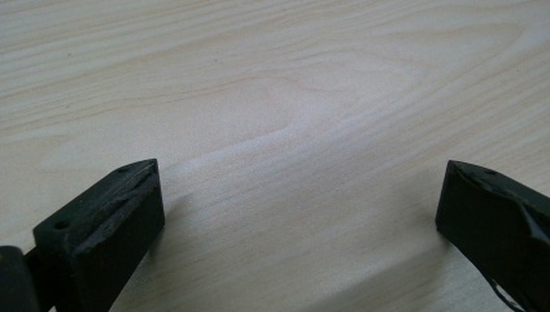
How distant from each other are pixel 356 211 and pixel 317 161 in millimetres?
23

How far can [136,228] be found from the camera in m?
0.072

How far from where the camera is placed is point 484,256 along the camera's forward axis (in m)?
0.073

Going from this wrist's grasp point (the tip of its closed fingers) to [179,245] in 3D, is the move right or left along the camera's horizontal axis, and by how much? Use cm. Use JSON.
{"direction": "left", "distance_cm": 4.2}

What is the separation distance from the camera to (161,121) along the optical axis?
0.118m

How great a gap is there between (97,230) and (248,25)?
120 millimetres

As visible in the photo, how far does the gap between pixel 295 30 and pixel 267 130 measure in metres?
0.060

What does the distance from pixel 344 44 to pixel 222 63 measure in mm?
60

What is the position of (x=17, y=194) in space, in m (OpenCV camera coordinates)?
(-0.095, 0.014, 0.104)

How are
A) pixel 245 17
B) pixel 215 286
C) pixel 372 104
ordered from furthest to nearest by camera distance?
pixel 245 17, pixel 372 104, pixel 215 286

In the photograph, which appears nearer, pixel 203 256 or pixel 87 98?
pixel 203 256

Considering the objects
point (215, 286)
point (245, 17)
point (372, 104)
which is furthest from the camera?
point (245, 17)

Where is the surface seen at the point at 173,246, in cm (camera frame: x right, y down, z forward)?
(-3.5, 3.1, 9.6)

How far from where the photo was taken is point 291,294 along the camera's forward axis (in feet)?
0.292

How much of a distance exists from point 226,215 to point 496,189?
0.080m

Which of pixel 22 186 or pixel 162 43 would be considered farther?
pixel 162 43

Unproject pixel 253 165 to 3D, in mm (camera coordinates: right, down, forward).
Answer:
(-8, 4, 109)

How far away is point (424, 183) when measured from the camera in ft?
0.345

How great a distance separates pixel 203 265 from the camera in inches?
3.66

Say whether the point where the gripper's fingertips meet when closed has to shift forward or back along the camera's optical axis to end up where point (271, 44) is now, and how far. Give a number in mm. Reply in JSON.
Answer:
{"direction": "forward", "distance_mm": 24}

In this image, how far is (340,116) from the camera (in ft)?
0.390

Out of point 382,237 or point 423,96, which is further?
point 423,96

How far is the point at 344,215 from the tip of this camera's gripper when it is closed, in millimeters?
24

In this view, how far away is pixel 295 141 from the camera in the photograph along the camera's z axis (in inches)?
4.47

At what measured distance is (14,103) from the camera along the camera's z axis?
0.401 ft

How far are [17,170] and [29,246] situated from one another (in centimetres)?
3.3

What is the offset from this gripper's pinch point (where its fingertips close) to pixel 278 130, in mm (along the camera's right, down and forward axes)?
(-8, -18, 2)
